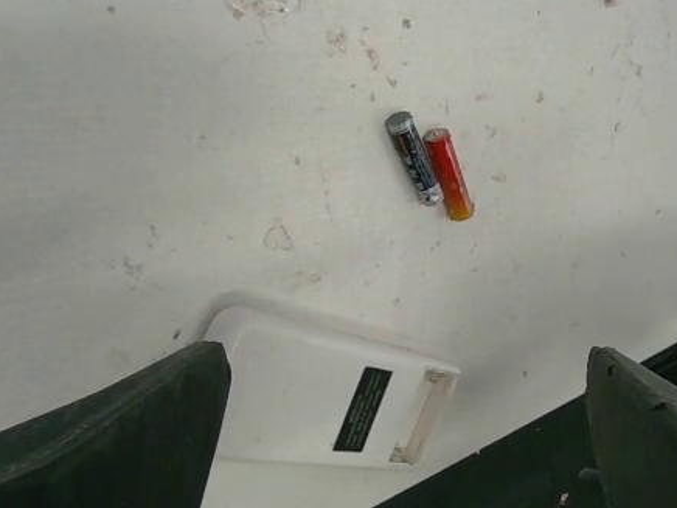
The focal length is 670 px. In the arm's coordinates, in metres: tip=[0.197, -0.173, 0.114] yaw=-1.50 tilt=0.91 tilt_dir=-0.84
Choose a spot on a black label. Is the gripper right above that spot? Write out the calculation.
Black label: pixel (361, 415)
Where the gripper would land: (183, 245)
Offset right in the picture ≈ 0.058 m
Offset up in the picture ≈ -0.083 m
Picture right, in the arm's axes = (cos(yaw), sin(yaw)) = (cos(-1.50), sin(-1.50)) = (0.071, -0.997)
Picture up, in the arm's axes = (-sin(yaw), cos(yaw)) = (0.997, 0.071)
Move = offset right · picture right + offset up · picture up = 0.058 · (0.071, -0.997) + (-0.083) · (0.997, 0.071) = (-0.079, -0.064) m
Goal = tip + move = (0.197, -0.173) + (-0.079, -0.064) = (0.118, -0.237) m
Length of the move = √((-0.079)² + (-0.064)²) = 0.102 m
Lined up (within 0.02 m)? 0.102 ≥ 0.02, so no
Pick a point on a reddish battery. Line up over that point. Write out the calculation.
Reddish battery: pixel (438, 140)
Where the gripper would land: (183, 245)
Offset right in the picture ≈ 0.108 m
Offset up in the picture ≈ 0.022 m
Picture right, in the arm's axes = (cos(yaw), sin(yaw)) = (cos(-1.50), sin(-1.50)) = (0.071, -0.997)
Picture up, in the arm's axes = (-sin(yaw), cos(yaw)) = (0.997, 0.071)
Move = offset right · picture right + offset up · picture up = 0.108 · (0.071, -0.997) + 0.022 · (0.997, 0.071) = (0.030, -0.106) m
Goal = tip + move = (0.197, -0.173) + (0.030, -0.106) = (0.227, -0.279) m
Length of the move = √(0.030² + (-0.106)²) = 0.110 m
Lined up already (within 0.02 m)? 0.110 ≥ 0.02, so no
